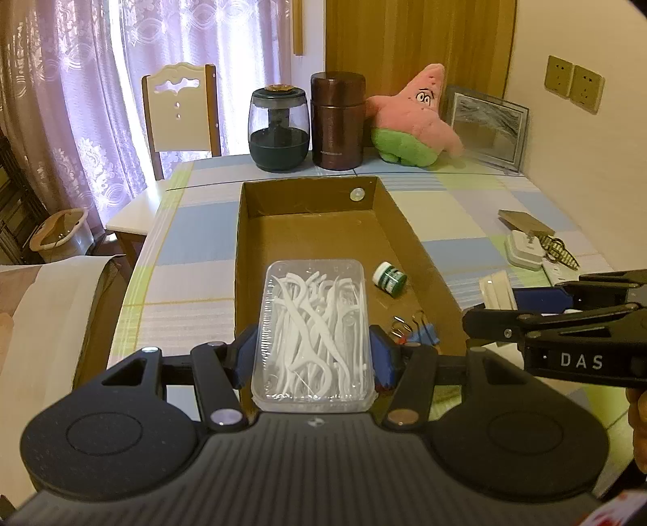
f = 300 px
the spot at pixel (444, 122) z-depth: 0.562m
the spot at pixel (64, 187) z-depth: 1.315m
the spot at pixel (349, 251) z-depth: 0.420m
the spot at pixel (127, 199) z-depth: 1.472m
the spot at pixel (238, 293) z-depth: 0.282m
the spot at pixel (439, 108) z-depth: 0.632m
